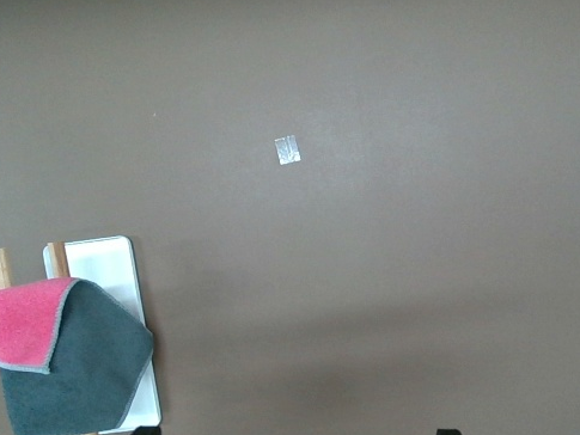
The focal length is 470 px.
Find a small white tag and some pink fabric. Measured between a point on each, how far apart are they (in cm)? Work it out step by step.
Small white tag: pixel (287, 149), depth ~ 54.3 cm
Pink fabric: pixel (22, 313), depth ~ 42.8 cm
Difference across the image ~ 29.7 cm
Depth difference = 54.3 - 42.8 = 11.5 cm
Total distance = sqrt(difference across the image**2 + depth difference**2) = sqrt(29.7**2 + 11.5**2) = 31.8 cm
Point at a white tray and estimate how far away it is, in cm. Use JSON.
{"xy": [104, 262], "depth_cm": 55.7}
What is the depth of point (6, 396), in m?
0.44
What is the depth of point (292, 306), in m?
0.56
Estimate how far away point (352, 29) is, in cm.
52.8
